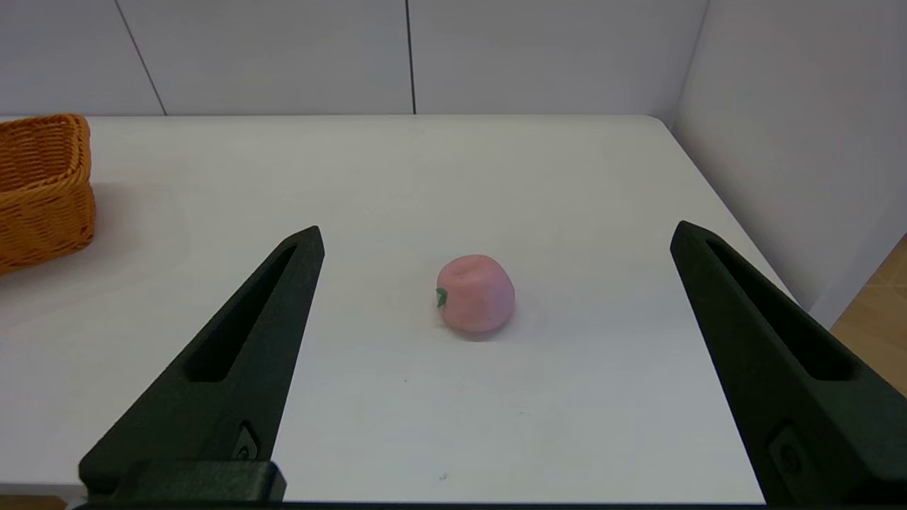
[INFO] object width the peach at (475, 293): 5.7 cm
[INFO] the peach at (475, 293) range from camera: 32.7 cm
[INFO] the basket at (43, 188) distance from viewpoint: 40.7 cm
